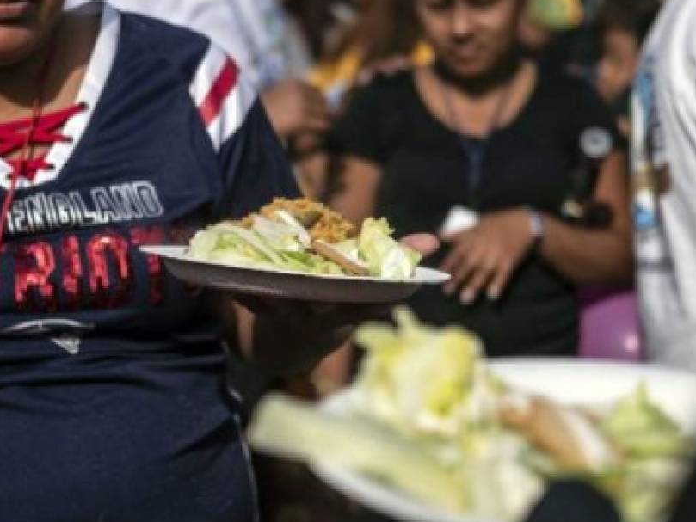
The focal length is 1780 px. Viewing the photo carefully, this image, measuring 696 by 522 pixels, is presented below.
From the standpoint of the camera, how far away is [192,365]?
2771 millimetres

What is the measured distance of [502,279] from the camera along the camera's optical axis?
15.2ft

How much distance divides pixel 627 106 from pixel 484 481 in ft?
17.1

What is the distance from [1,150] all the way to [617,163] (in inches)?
95.5

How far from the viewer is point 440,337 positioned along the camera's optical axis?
1.75 metres

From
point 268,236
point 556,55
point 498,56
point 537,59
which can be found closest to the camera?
point 268,236

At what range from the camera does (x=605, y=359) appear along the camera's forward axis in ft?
16.1

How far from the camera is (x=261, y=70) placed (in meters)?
5.05

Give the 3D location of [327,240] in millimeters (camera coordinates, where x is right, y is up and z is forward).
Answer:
(-31, 31, 2663)

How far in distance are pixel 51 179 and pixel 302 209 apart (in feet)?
1.28

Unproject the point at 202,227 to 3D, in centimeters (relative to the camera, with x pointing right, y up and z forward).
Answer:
(-23, 5, 280)

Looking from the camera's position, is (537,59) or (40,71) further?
(537,59)

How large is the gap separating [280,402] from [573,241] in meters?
3.11

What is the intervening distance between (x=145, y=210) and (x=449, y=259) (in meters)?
1.96

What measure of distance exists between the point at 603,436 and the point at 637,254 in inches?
102

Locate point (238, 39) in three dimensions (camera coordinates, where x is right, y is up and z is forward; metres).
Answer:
(-0.31, 0.62, 4.97)

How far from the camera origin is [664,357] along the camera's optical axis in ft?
13.2

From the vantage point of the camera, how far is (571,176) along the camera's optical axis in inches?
190

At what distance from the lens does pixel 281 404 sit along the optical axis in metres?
1.64

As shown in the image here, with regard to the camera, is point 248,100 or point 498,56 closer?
point 248,100

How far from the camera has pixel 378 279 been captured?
2424mm

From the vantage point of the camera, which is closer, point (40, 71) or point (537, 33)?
point (40, 71)

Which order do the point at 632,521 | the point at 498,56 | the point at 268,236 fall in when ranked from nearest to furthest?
1. the point at 632,521
2. the point at 268,236
3. the point at 498,56
